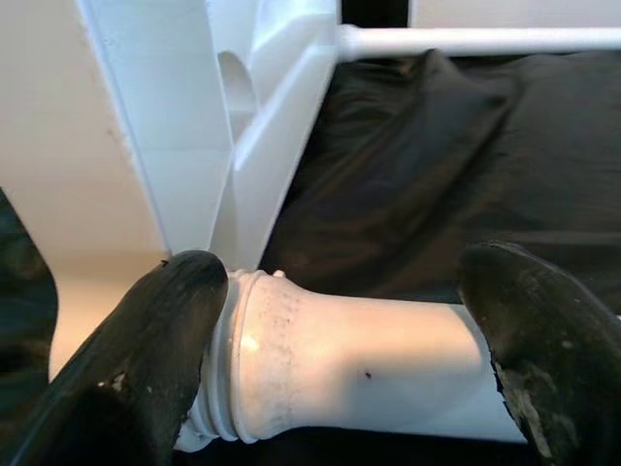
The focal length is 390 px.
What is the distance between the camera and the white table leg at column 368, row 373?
0.098 metres
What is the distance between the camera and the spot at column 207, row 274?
0.085 metres
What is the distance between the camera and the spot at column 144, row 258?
0.098 metres
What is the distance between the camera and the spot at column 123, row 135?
0.085 metres
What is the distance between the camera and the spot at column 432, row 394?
0.096 metres
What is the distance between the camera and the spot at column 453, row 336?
0.099 metres
